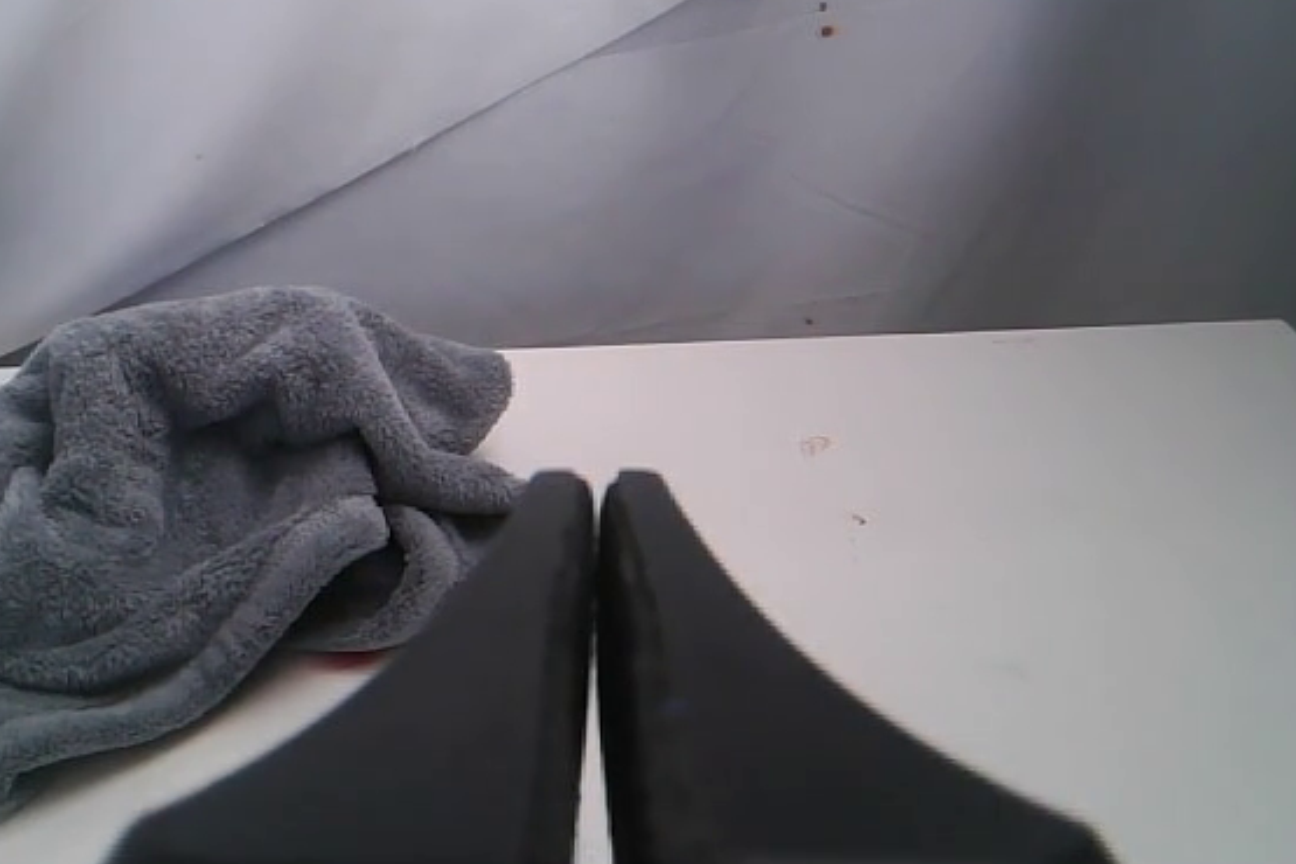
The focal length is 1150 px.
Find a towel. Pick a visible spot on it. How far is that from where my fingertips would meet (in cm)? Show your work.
Where the fingertips would meet: at (593, 616), depth ≈ 12.0 cm
Towel: at (106, 538), depth ≈ 44.3 cm
Ahead = object depth − fingertip depth = 44.3 − 12.0 = 32.3 cm
Right of the fingertips ≈ -18.2 cm
Down from the fingertips ≈ 6.0 cm
Distance = √(ahead² + right² + down²) = √(32.3² + (-18.2)² + 6.0²) = 37.6 cm
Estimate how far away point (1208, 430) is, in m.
0.573
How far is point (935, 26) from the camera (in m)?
0.866
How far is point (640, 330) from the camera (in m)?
1.029
